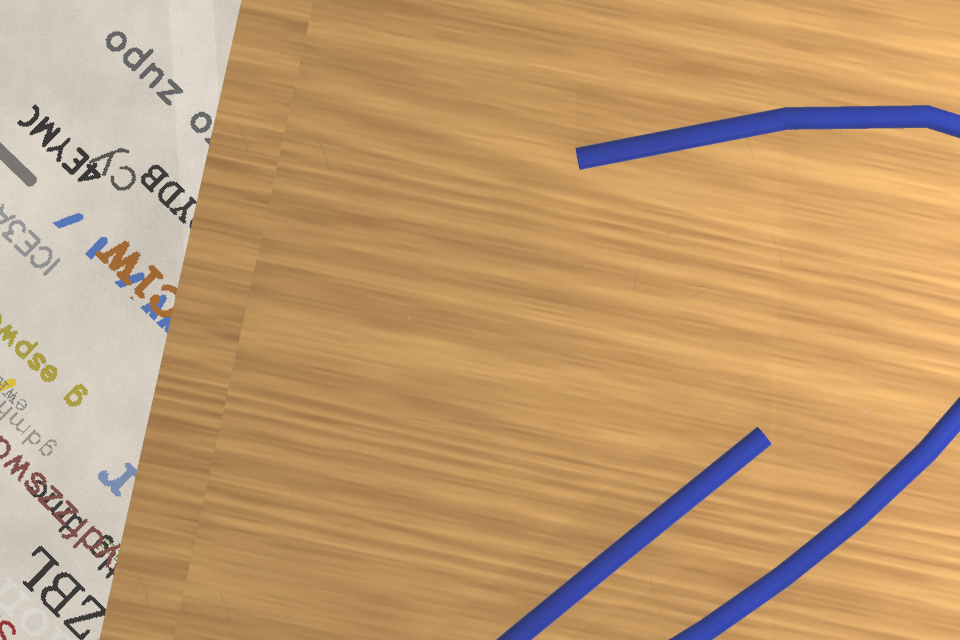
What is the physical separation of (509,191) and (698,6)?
0.059 m

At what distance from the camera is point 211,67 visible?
1.237 m

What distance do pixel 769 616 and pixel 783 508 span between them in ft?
0.078

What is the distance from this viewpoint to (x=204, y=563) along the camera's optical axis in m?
0.713

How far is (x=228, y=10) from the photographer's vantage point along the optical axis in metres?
1.239

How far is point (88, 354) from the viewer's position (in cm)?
122.6

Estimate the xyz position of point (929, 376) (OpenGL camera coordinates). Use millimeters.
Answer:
(99, -12, -712)

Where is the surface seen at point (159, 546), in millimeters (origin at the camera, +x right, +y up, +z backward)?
(-70, -50, -713)

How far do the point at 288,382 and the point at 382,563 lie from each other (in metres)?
0.045

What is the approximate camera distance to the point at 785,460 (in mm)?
711

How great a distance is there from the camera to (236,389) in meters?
0.717

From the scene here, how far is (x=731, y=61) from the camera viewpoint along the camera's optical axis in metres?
0.722

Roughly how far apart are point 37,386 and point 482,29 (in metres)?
0.536

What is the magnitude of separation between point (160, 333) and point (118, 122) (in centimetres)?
8.3

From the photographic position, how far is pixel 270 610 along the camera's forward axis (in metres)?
0.711

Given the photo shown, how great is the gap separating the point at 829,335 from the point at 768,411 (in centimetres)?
2.2

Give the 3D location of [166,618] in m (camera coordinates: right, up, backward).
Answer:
(-0.069, -0.065, -0.711)

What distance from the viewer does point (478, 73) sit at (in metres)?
0.723
